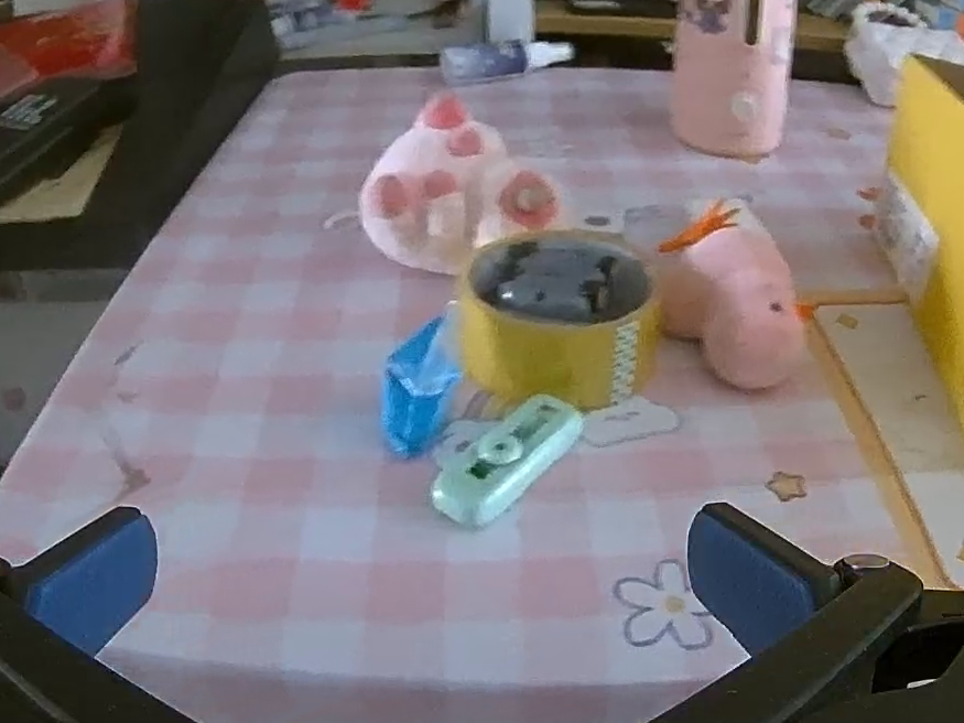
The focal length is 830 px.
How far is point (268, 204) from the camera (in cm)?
50.7
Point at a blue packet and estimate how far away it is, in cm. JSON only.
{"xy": [418, 398], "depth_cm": 30.3}
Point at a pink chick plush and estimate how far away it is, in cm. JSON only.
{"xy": [737, 293], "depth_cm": 33.4}
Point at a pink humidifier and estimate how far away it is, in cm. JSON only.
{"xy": [737, 34], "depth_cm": 49.4}
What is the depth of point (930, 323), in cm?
36.1
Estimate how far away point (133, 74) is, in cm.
60.5
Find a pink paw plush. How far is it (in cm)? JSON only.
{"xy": [445, 189], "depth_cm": 39.0}
